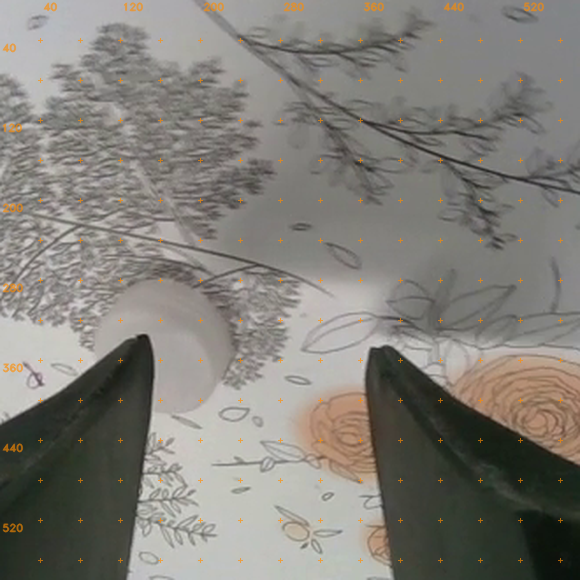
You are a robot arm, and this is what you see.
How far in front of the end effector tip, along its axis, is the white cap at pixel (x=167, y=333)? Looks like 1.5 centimeters.
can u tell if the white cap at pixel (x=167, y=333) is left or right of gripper Left!
